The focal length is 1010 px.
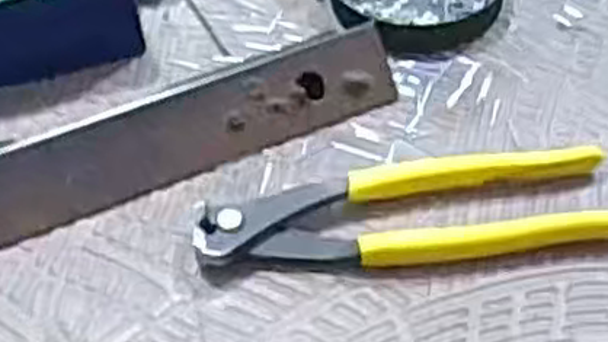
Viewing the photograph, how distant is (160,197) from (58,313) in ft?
0.214

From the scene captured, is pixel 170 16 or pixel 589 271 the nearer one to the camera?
pixel 589 271

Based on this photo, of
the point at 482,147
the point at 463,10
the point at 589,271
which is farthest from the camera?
the point at 463,10

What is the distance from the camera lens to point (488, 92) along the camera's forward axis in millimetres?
456

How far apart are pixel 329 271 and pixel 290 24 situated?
0.502 feet

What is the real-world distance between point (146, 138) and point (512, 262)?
0.521ft

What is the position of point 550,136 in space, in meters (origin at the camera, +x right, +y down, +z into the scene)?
(0.108, -0.015, 0.436)

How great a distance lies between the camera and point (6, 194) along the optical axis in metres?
0.415

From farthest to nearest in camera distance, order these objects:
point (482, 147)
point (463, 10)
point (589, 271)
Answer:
point (463, 10)
point (482, 147)
point (589, 271)

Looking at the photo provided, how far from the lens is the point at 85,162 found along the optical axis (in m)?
0.422

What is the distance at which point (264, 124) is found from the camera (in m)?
0.439

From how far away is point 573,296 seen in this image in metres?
0.377

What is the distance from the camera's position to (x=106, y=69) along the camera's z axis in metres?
0.486

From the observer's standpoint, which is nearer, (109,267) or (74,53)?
(109,267)

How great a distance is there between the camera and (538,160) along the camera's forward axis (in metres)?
0.413

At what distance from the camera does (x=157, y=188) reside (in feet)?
1.412

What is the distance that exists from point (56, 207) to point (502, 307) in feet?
0.603

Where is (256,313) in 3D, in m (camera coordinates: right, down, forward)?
(-0.018, 0.054, 0.383)

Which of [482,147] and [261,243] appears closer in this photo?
[261,243]

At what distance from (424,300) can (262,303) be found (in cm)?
6.1

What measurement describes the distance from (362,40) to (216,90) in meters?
0.069

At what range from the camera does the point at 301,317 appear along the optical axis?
380mm

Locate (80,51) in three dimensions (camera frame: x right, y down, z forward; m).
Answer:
(-0.105, -0.056, 0.490)
